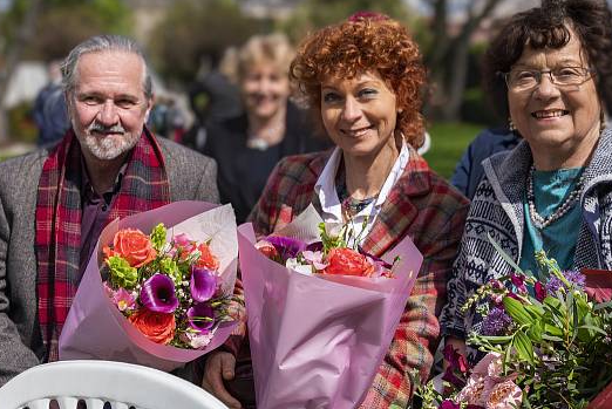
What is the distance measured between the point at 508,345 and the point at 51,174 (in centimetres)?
169

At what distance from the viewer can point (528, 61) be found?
2523 mm

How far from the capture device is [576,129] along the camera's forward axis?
2471 millimetres

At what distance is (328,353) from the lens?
2208mm

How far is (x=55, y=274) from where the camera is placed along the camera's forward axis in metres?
2.85

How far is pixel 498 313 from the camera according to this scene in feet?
6.64

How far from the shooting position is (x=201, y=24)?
142ft

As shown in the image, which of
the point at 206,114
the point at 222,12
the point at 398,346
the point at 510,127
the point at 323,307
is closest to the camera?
the point at 323,307

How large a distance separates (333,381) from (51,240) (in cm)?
114

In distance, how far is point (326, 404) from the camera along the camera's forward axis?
2.27 meters

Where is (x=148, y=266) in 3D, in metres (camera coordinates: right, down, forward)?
(-0.41, 0.16, 2.42)

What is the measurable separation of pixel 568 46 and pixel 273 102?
2.31m

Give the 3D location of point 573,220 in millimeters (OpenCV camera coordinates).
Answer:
(730, 45, 2470)

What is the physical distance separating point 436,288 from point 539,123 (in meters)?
0.56

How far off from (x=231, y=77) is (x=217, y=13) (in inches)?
1499

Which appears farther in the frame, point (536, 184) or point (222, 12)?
point (222, 12)

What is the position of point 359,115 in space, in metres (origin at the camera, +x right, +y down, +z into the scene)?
(0.16, -0.27, 2.72)

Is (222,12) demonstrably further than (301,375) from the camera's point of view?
Yes

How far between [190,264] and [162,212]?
21 centimetres

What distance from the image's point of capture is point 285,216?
2.86 metres

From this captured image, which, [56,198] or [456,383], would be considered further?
[56,198]

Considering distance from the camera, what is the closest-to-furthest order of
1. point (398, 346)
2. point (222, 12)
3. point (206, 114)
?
1. point (398, 346)
2. point (206, 114)
3. point (222, 12)

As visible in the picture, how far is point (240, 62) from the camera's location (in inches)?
189
